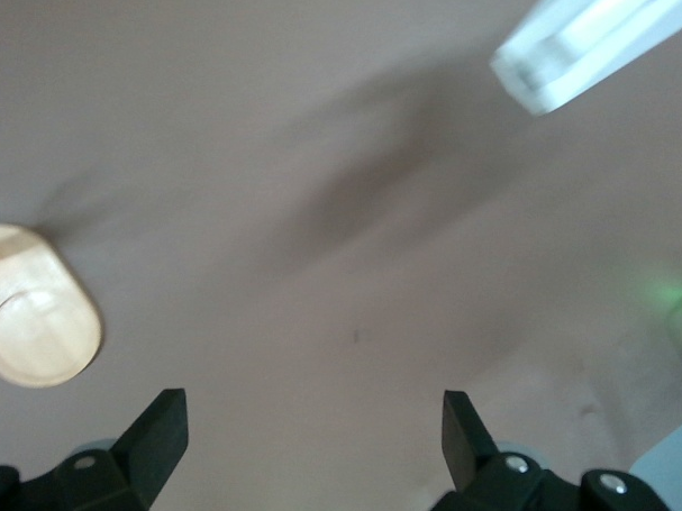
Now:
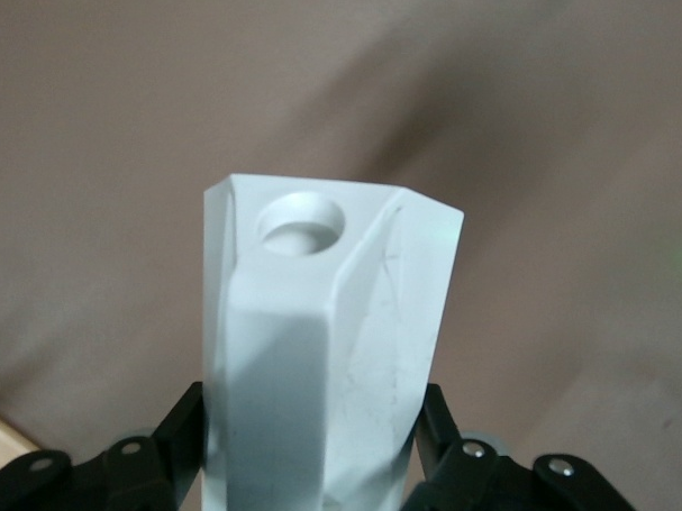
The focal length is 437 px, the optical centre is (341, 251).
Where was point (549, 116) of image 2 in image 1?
[539, 126]
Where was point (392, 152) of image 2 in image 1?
[403, 122]
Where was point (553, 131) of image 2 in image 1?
[539, 139]
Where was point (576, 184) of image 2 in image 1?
[550, 187]
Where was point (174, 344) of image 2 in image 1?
[198, 227]
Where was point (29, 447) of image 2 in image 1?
[72, 275]
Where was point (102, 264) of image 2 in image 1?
[160, 151]
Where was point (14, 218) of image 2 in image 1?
[104, 99]
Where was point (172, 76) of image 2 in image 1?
[246, 22]
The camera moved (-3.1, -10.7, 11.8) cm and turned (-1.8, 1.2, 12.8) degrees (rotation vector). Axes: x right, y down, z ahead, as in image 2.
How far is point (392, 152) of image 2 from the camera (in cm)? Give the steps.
In image 1: (403, 122)
Lens distortion: small
Corrected for the turn = (403, 122) rotated by (1.8, -1.2, -12.8) degrees = (362, 98)
Disparity in y = 98 - 152 = -54 px
Pixels from centre = 98 - 251 = -153 px
Depth = (focal length * move down - pixels from centre * move ahead) / disparity = (437 * (-10.7) - (-153) * 11.8) / (-54) = (-4675.9 - (-1805.4)) / (-54) = -2870.5 / (-54) = 53.2 cm
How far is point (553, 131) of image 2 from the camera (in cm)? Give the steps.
In image 1: (539, 139)
Lens distortion: small
Corrected for the turn = (539, 139) rotated by (1.8, -1.2, -12.8) degrees = (499, 85)
Disparity in x = 499 - 553 = -54 px
Pixels from centre = 499 - 341 = 158 px
Depth = (focal length * move right - pixels from centre * move ahead) / disparity = (437 * (-3.1) - 158 * 11.8) / (-54) = (-1354.7 - 1864.4) / (-54) = -3219.1 / (-54) = 59.6 cm
